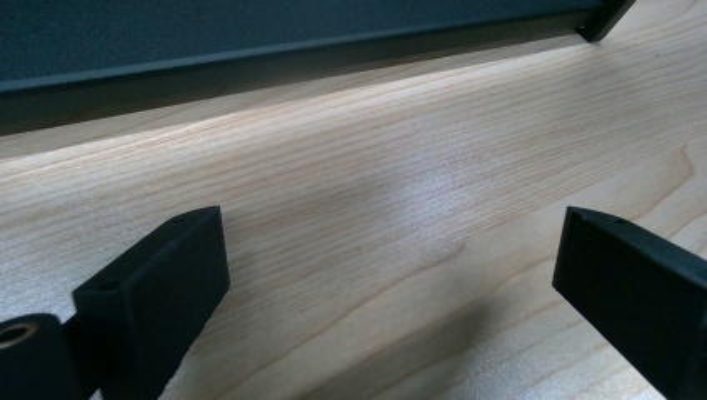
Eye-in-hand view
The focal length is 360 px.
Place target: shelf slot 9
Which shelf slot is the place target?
Slot 9
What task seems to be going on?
No clear task is visible; the open gripper is over a wooden surface near a dark object.
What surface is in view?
A light wood-grain surface
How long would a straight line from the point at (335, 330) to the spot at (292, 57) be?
Around 8.8cm.
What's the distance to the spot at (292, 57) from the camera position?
Around 12.2cm.
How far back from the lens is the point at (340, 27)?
Around 13.1cm.
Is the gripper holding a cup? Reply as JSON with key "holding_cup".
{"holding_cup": false}
